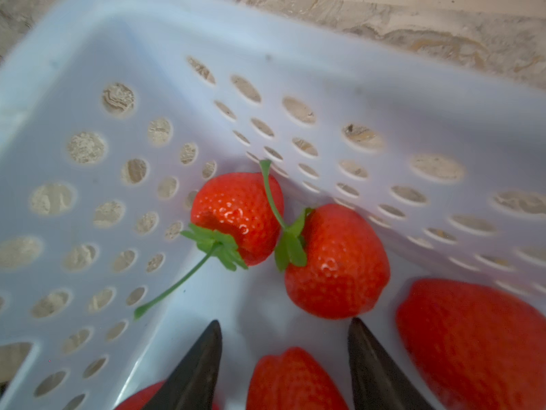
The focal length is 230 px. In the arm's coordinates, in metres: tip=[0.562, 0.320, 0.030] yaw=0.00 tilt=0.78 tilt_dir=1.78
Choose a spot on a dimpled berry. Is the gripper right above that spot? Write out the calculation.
Dimpled berry: pixel (291, 380)
Spot straight below the gripper: (290, 331)
Offset right in the picture ≈ 0.003 m
Offset up in the picture ≈ -0.012 m
Picture right, in the arm's axes = (cos(yaw), sin(yaw)) = (cos(0.00), sin(0.00)) = (1.000, 0.000)
Picture up, in the arm's axes = (-sin(yaw), cos(yaw)) = (0.000, 1.000)
Move = offset right * picture right + offset up * picture up = 0.003 * (1.000, 0.000) + (-0.012) * (0.000, 1.000) = (0.003, -0.012) m
Target = tip + move = (0.562, 0.320) + (0.003, -0.012) = (0.565, 0.308) m
Distance to move = sqrt(0.003^2 + (-0.012)^2) = 0.012 m
Lined up (within 0.02 m)? 0.012 < 0.02, so yes
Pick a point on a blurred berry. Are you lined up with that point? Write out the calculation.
Blurred berry: pixel (475, 337)
Spot straight below the gripper: (290, 331)
Offset right in the picture ≈ 0.059 m
Offset up in the picture ≈ 0.006 m, after correcting for the viewing angle (in raw pixels, the point is below the landing spot)
Picture right, in the arm's axes = (cos(yaw), sin(yaw)) = (cos(0.00), sin(0.00)) = (1.000, 0.000)
Picture up, in the arm's axes = (-sin(yaw), cos(yaw)) = (0.000, 1.000)
Move = offset right * picture right + offset up * picture up = 0.059 * (1.000, 0.000) + 0.006 * (0.000, 1.000) = (0.059, 0.006) m
Target = tip + move = (0.562, 0.320) + (0.059, 0.006) = (0.621, 0.326) m
Distance to move = sqrt(0.059^2 + 0.006^2) = 0.059 m
Lined up (within 0.02 m)? 0.059 >= 0.02, so no
